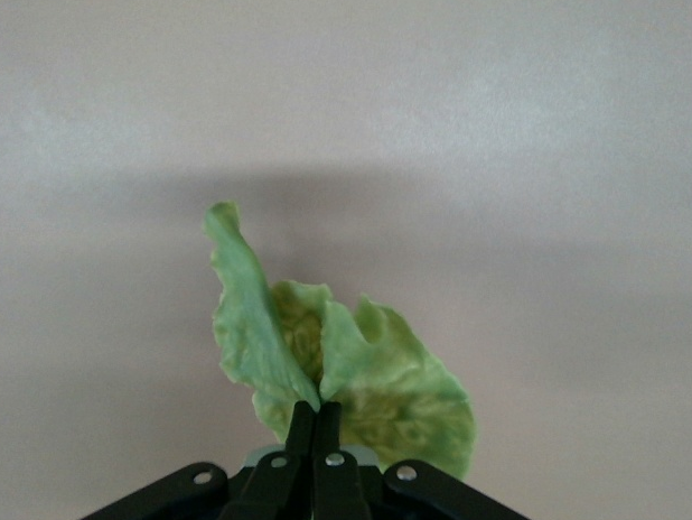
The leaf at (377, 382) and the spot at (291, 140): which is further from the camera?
spot at (291, 140)
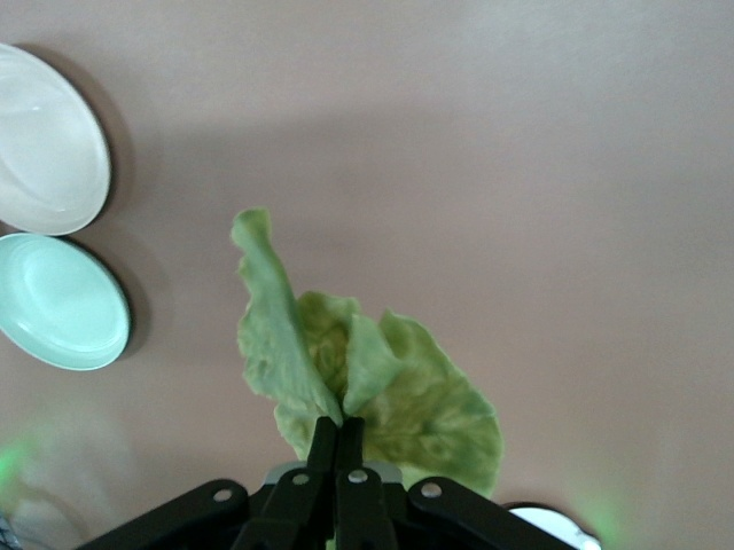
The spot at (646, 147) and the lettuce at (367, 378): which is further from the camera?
spot at (646, 147)
